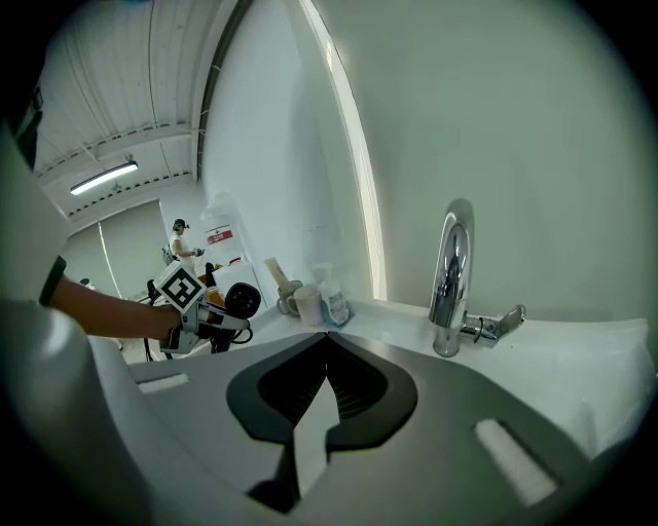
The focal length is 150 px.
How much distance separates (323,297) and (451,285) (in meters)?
0.311

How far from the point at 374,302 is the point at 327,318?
126 millimetres

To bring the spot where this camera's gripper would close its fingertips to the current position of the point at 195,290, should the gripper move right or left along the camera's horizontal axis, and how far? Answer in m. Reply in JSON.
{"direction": "left", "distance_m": 0.227}

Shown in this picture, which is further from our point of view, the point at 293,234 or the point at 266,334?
the point at 293,234

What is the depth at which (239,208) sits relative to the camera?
3.166 feet

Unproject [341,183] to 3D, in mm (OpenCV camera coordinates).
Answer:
(32, -195, 389)

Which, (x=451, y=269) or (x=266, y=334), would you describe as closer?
(x=451, y=269)

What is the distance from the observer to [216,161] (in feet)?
4.025

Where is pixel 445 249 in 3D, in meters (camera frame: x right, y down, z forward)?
(0.077, -0.005, 0.089)

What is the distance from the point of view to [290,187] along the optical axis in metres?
0.490

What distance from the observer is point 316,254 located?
0.494 m

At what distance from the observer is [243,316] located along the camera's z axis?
0.269m

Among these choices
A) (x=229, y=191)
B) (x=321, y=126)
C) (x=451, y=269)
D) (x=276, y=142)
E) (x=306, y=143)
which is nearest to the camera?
(x=451, y=269)

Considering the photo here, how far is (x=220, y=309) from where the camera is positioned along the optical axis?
266mm

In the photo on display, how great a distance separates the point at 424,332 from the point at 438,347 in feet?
0.184

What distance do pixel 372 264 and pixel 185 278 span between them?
1.615 feet

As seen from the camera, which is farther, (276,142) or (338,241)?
(276,142)

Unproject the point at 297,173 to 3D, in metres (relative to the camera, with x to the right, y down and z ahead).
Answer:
(-0.099, -0.259, 0.442)

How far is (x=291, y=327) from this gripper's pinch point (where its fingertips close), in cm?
34.5

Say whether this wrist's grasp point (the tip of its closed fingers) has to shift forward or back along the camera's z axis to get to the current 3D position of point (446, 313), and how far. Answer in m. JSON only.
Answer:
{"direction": "back", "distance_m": 0.021}

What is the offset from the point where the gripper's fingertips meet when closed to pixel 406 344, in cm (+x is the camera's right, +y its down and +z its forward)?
(16.1, 12.4, 16.2)

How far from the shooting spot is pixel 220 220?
3.303 ft

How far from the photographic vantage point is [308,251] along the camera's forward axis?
0.518 m

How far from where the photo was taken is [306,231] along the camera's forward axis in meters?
0.496

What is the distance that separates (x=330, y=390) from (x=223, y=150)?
1596 mm

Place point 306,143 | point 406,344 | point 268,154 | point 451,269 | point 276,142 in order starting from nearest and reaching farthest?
point 451,269, point 406,344, point 306,143, point 276,142, point 268,154

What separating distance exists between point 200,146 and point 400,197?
10.615ft
